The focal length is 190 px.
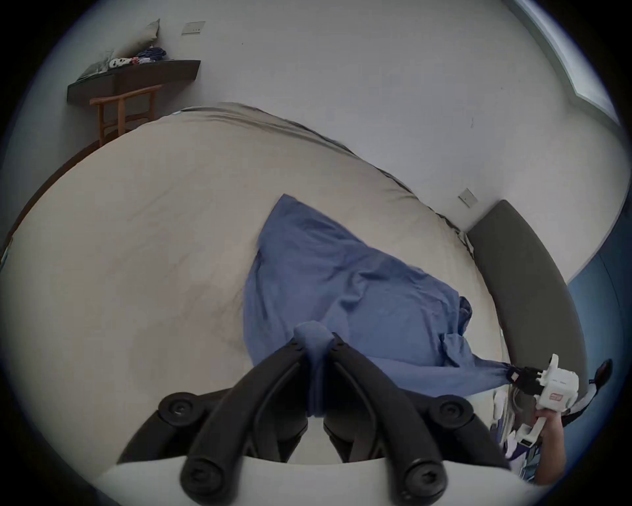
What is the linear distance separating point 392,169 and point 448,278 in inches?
29.63

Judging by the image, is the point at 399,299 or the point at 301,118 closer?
the point at 399,299

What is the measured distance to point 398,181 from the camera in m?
1.069

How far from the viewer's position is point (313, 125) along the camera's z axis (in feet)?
2.965

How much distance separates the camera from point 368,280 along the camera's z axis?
35.8 cm

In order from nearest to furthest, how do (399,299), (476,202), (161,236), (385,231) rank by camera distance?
(161,236) < (399,299) < (385,231) < (476,202)

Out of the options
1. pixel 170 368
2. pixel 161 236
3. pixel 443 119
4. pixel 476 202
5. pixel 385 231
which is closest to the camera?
pixel 170 368

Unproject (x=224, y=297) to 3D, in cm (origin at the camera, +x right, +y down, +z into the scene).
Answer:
(-12.7, 6.0, 23.5)

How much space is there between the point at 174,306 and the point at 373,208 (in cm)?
62.1

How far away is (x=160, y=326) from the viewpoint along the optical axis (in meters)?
0.168

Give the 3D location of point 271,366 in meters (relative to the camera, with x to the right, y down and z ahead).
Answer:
(-0.020, 0.050, 0.072)

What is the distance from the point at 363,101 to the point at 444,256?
0.887 m

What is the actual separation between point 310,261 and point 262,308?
11.9 cm

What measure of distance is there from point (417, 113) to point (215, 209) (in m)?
1.104

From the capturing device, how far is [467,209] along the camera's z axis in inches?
43.48

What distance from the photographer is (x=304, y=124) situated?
0.900 m

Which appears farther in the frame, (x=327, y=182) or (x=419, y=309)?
(x=327, y=182)

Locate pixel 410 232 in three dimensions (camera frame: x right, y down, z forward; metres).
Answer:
(0.363, -0.082, 0.663)

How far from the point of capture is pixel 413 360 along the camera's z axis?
0.292 m

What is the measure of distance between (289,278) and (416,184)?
1.164 m

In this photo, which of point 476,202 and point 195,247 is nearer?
point 195,247

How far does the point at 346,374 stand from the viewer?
0.222 ft

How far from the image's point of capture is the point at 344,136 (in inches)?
36.71
